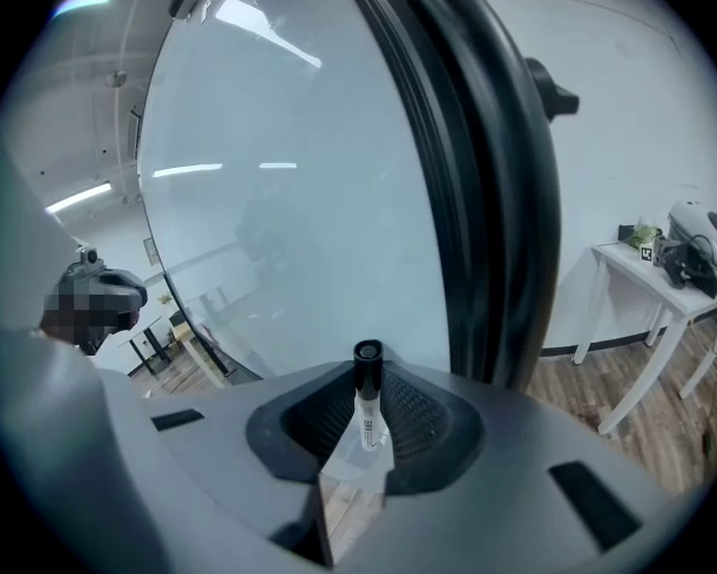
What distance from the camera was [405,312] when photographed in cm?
8.4

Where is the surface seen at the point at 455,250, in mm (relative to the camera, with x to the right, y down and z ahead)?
(36, -13, 59)

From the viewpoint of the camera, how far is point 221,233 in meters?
0.14

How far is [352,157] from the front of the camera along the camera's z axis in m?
0.06

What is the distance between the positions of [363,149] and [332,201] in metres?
0.03

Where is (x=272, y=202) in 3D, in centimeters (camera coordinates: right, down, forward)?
(-5.1, -4.9, 9.3)

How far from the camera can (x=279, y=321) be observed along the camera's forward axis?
0.15 m

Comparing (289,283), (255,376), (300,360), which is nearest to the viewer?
(289,283)

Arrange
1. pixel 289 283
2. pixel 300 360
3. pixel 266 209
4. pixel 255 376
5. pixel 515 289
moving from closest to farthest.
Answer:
pixel 515 289, pixel 266 209, pixel 289 283, pixel 300 360, pixel 255 376

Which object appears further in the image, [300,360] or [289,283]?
[300,360]

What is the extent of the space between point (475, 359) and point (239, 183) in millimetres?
180

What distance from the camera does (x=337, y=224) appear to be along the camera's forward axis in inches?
3.14

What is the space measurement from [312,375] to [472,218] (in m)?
0.10

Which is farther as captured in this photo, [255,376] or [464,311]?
[255,376]

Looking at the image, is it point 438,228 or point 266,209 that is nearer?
point 438,228

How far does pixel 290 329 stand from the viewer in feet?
0.49

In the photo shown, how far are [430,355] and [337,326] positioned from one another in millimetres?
60

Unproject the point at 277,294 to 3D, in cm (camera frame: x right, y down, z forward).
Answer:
(-6.4, 0.6, 13.3)

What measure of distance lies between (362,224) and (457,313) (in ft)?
0.19

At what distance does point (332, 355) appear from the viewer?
0.13 m

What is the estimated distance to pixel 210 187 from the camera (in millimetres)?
121

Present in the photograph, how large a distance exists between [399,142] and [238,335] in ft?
1.03

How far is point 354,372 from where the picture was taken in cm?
10.1
